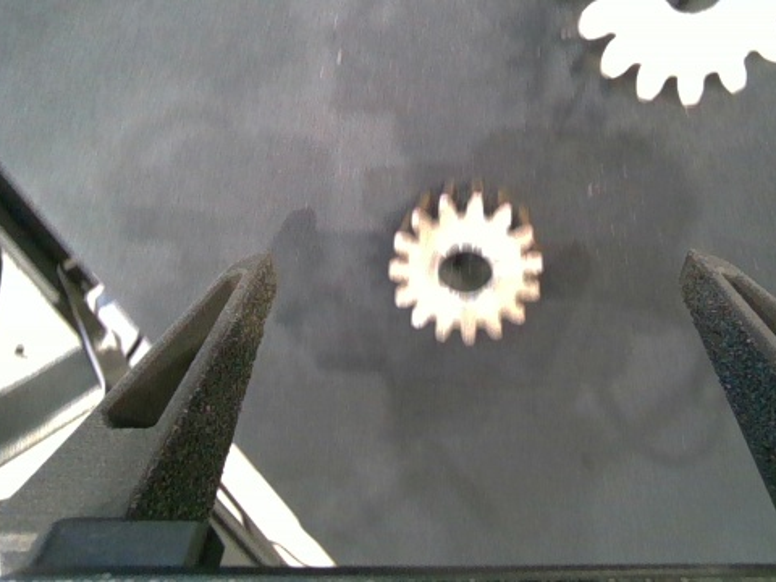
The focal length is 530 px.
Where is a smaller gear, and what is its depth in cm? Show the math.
Pixel: (466, 265)
Endpoints: (402, 228), (524, 301)
Apparent span = sqrt((524 - 402)^2 + (301 - 228)^2) = 142 px
Physical span: about 4.0 cm
Distance = focal length * physical span / apparent span = 530 * 4.0 / 142 = 14.9 cm
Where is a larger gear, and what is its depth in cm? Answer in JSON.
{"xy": [697, 39], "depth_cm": 11.3}
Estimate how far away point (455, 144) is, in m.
0.153
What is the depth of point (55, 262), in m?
0.266
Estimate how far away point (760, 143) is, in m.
0.146
